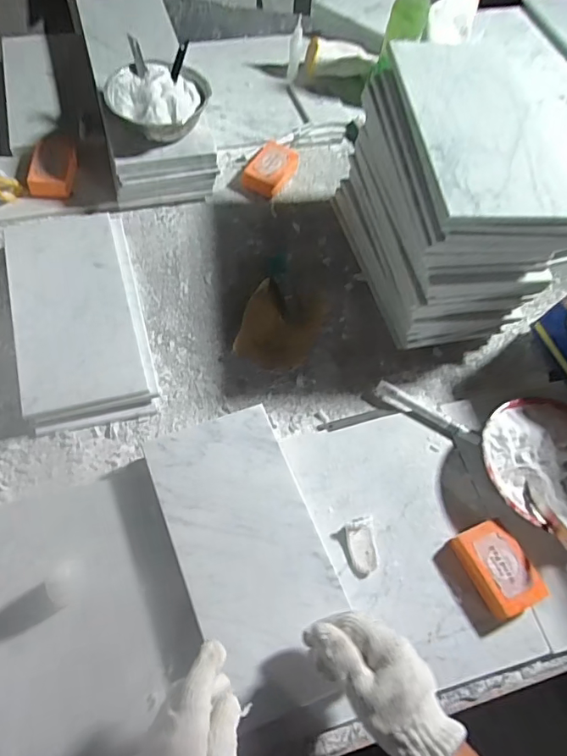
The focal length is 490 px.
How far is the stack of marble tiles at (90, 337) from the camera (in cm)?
67.1
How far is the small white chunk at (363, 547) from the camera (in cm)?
55.3
